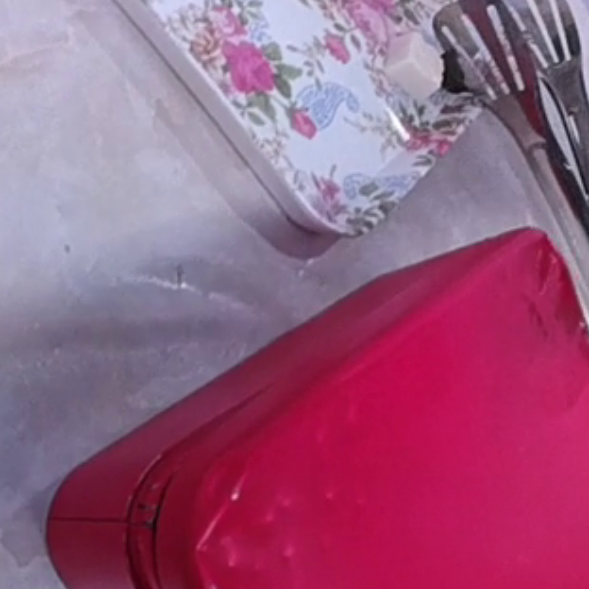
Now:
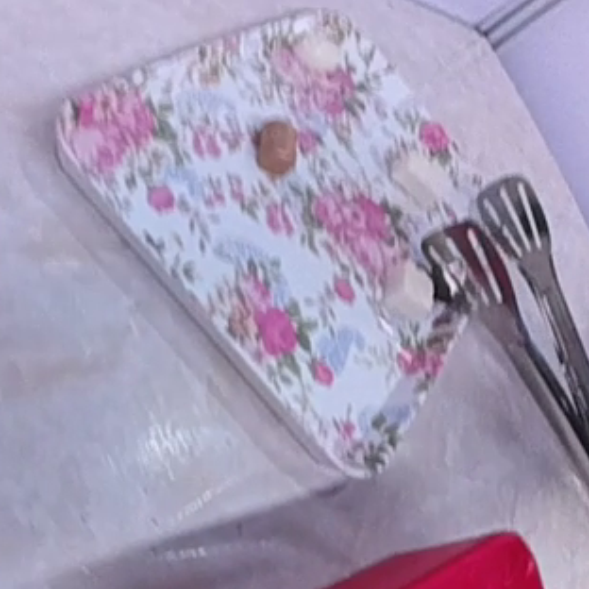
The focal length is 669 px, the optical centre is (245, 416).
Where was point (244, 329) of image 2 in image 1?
[209, 58]
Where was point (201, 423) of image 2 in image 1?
[141, 146]
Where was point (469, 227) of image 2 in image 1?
[490, 2]
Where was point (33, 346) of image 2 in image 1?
out of view
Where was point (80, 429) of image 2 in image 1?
out of view
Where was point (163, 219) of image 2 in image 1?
out of view
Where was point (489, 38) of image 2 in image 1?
out of view
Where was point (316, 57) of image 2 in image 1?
out of view
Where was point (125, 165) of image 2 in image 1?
out of view
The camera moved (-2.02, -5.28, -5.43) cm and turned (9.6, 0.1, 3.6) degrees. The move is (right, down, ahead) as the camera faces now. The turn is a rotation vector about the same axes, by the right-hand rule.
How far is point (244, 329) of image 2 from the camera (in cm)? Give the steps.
Match in image 1: (209, 58)
Lens distortion: too large to triangulate
Estimated depth ~ 29.2 cm
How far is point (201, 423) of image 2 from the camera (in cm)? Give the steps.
Match in image 1: (141, 146)
Lens distortion: too large to triangulate
Estimated depth ~ 26.8 cm
